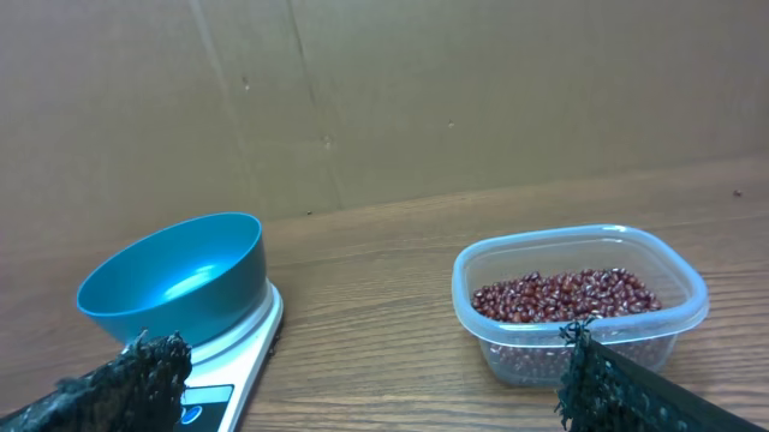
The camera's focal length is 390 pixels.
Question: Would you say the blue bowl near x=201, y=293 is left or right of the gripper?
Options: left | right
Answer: left

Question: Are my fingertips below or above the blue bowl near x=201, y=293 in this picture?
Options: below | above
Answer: below

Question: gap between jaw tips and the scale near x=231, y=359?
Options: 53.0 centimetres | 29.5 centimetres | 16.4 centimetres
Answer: 29.5 centimetres

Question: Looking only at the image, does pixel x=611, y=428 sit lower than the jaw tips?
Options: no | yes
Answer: yes

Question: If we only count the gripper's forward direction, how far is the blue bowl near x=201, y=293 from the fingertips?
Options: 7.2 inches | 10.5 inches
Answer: 7.2 inches

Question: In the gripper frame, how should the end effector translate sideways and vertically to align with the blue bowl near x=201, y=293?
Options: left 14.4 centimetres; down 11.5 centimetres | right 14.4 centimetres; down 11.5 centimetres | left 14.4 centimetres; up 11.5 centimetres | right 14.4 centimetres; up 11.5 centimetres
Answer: left 14.4 centimetres; down 11.5 centimetres

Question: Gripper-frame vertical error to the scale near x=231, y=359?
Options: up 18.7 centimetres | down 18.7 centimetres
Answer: down 18.7 centimetres

